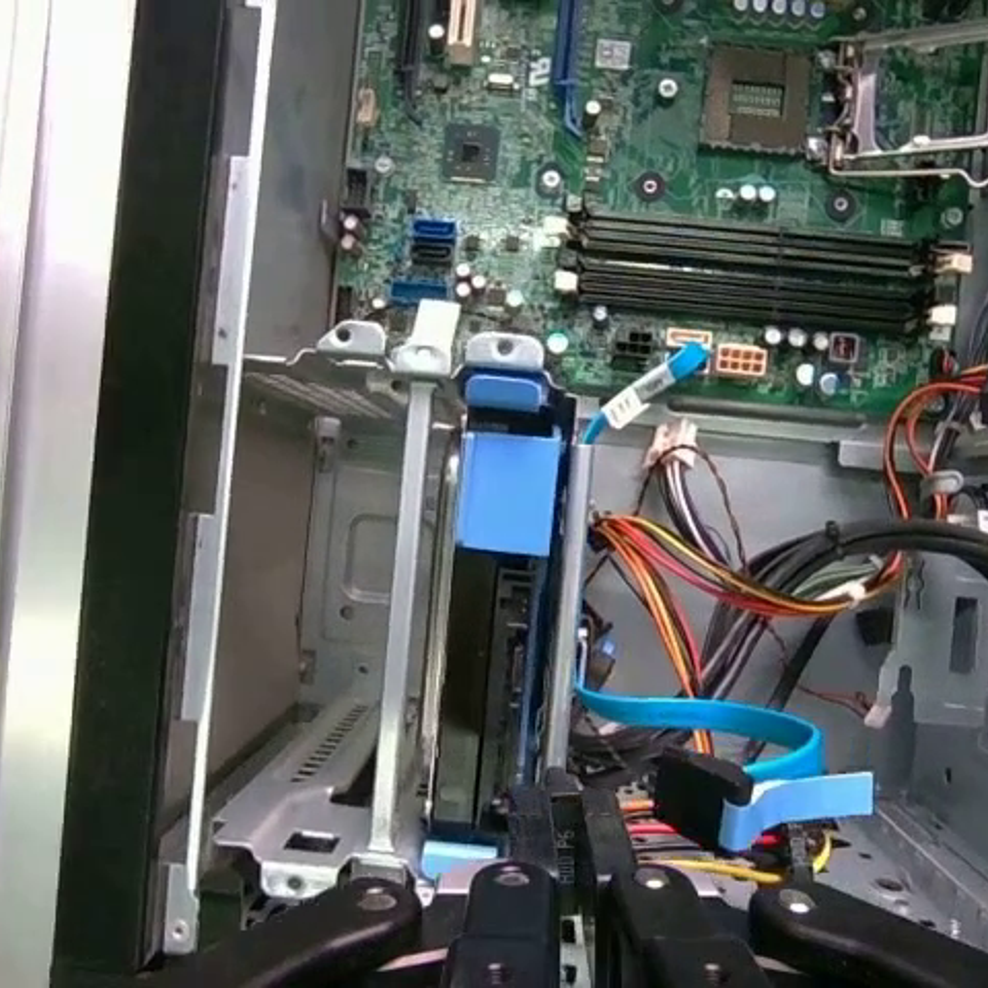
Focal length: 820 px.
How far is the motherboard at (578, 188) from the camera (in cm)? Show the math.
Real size ~ 24.1 cm
Edges: (347, 176), (966, 210)
Size in pixels = sqrt((966 - 347)**2 + (210 - 176)**2) = 620 px
Depth = focal length * real size / size in pixels = 820 * 24.1 / 620 = 31.9 cm
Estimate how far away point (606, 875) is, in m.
0.115
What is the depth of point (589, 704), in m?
0.235
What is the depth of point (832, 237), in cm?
31.2
